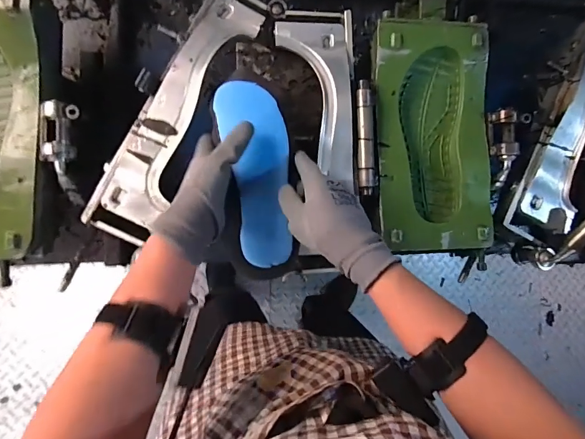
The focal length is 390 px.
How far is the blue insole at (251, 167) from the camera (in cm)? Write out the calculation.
Endpoints: (242, 80), (279, 265)
True size: about 24.4 cm
Size in the image = sqrt((279 - 242)^2 + (265 - 80)^2) = 189 px
Depth = focal length * true size / size in the image = 390 * 24.4 / 189 = 50.3 cm
